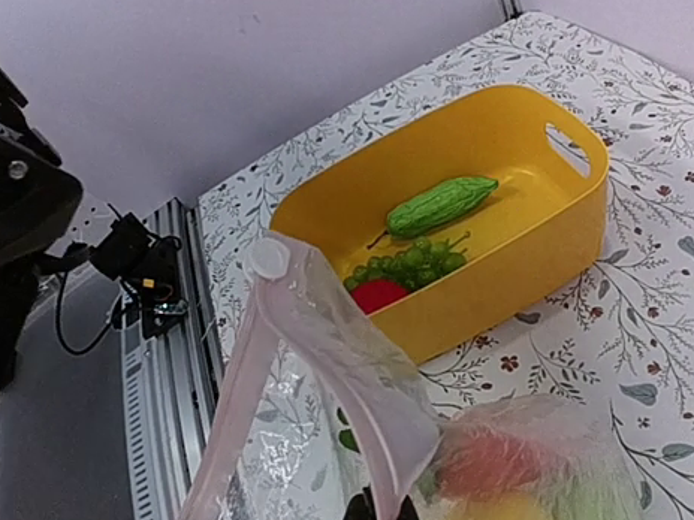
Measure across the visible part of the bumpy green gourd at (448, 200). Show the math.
True size ≈ 12.9 cm
Endpoints: (388, 231), (492, 179)
Size in the image = √((492 − 388)² + (231 − 179)²) = 116 px
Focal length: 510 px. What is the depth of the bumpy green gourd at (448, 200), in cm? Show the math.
Distance from the camera = focal length × true size / size in the image = 510 × 12.9 / 116 = 56.7 cm
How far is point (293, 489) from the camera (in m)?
0.421
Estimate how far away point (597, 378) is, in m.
0.395
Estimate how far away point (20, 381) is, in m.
0.733
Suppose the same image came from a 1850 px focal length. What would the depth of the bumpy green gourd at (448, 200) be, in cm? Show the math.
Distance from the camera = focal length × true size / size in the image = 1850 × 12.9 / 116 = 205.7 cm
